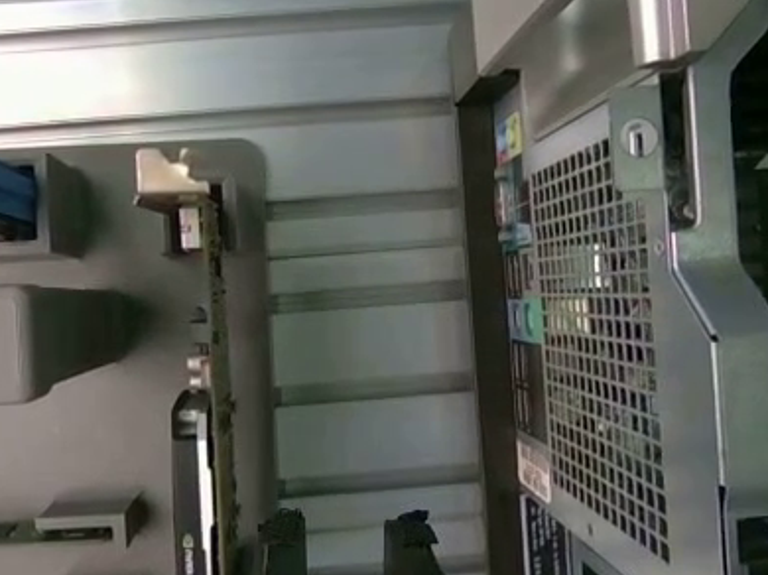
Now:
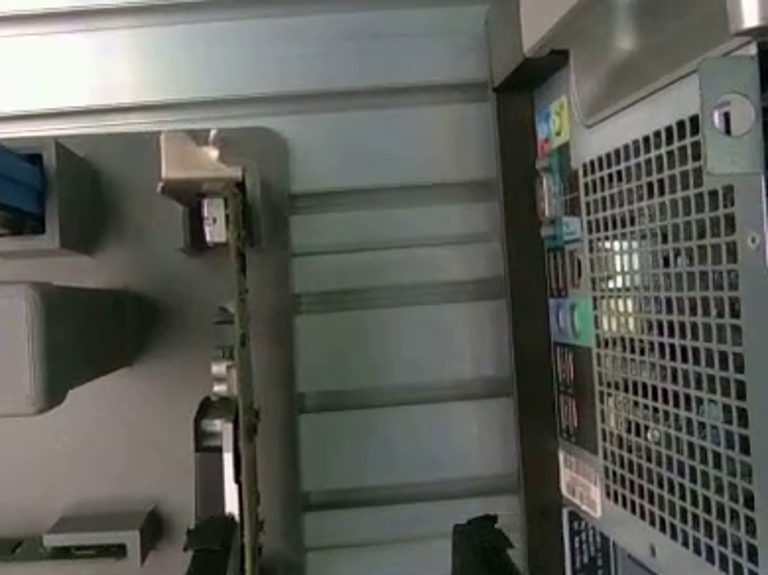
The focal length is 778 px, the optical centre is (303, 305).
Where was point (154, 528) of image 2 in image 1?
[139, 513]
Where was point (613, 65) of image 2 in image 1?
[559, 84]
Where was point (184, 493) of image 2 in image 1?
[163, 479]
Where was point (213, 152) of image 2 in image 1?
[183, 168]
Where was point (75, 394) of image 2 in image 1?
[61, 388]
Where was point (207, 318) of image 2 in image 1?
[186, 316]
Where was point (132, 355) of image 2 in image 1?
[120, 351]
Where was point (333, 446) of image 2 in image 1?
[308, 436]
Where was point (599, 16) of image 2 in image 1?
[540, 41]
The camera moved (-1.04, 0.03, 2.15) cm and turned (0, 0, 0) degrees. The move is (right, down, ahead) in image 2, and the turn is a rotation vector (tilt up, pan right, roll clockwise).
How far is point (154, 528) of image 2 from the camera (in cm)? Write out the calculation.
In image 1: (139, 513)
Lens distortion: small
Corrected for the turn = (139, 513) rotated by (0, 0, 0) degrees = (139, 513)
Shift in x = 139 − 154 = -15 px
Pixels from centre = 139 − 303 = -164 px
Depth = (focal length × move right − pixels from centre × move ahead) ÷ shift = (778 × (-1.04) − (-164) × 2.15) ÷ (-15) = (-809.12 − (-352.6)) ÷ (-15) = -456.52 ÷ (-15) = 30.4 cm
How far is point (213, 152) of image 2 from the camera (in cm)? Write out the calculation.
In image 1: (183, 168)
Lens distortion: small
Corrected for the turn = (183, 168) rotated by (0, 0, 0) degrees = (183, 168)
Shift in x = 183 − 213 = -30 px
Pixels from centre = 183 − 303 = -120 px
Depth = (focal length × move right − pixels from centre × move ahead) ÷ shift = (778 × (-1.04) − (-120) × 2.15) ÷ (-30) = (-809.12 − (-258)) ÷ (-30) = -551.12 ÷ (-30) = 18.4 cm
